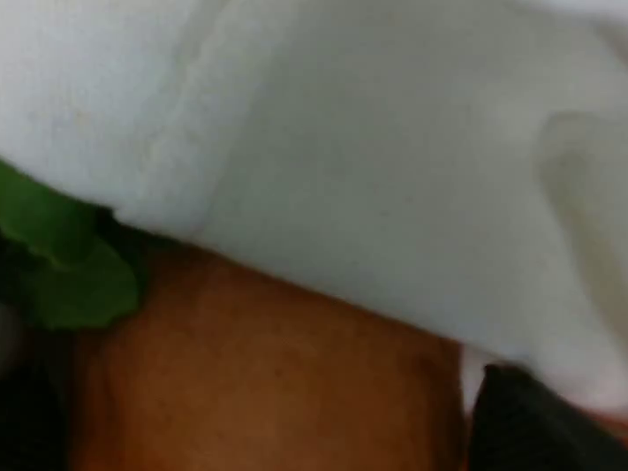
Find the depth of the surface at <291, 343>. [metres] The surface at <291, 343> sits about 0.107 m away.
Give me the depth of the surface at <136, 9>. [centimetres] Looks like 8.8 cm.
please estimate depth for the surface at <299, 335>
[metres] Estimated at 0.108 m.
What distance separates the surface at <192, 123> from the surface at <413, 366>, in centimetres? I'd say 4.6 cm.
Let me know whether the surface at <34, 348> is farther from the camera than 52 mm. Yes.
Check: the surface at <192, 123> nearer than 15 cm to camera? Yes.
